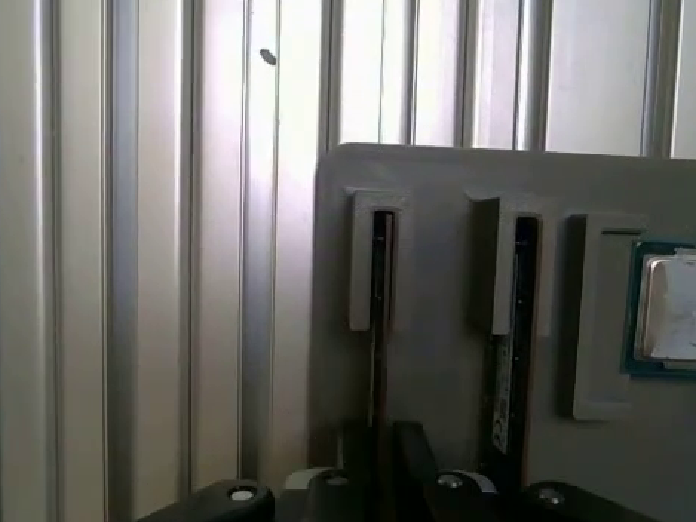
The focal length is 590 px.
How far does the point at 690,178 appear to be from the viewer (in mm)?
171

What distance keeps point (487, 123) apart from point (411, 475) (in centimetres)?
10.5

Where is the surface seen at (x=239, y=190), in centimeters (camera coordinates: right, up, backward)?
(-3.2, 2.0, -17.1)

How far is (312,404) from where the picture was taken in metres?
0.171

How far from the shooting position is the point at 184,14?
0.551ft

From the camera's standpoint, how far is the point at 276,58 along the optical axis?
17.0 cm

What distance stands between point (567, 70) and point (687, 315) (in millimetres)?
78

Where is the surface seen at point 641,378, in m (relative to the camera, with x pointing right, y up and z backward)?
(0.087, -0.035, -0.173)

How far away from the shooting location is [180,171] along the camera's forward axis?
0.170 meters

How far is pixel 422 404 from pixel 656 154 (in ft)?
0.338

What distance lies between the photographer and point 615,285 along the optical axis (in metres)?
0.163

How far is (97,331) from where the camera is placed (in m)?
0.171

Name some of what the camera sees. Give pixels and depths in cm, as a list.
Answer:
- ram [380,303]: 16.5 cm

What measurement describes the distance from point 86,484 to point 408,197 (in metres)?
0.128

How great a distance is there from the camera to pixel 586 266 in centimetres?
16.1
